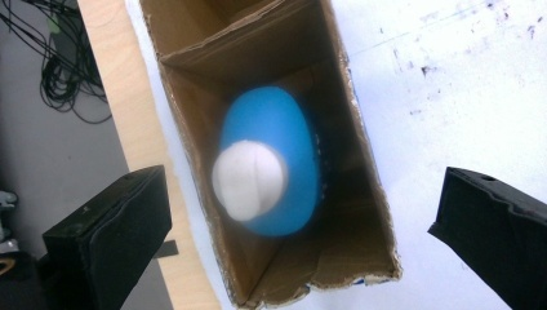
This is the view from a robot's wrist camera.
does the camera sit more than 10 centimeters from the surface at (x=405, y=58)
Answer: yes
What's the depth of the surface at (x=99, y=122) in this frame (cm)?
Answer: 112.6 centimeters
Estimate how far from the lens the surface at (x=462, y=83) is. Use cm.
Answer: 26.6 centimeters
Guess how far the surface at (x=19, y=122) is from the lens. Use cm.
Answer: 123.9 centimeters
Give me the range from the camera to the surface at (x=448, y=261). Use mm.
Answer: 279 millimeters
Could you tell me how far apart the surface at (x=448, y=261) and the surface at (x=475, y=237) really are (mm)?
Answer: 250 millimeters
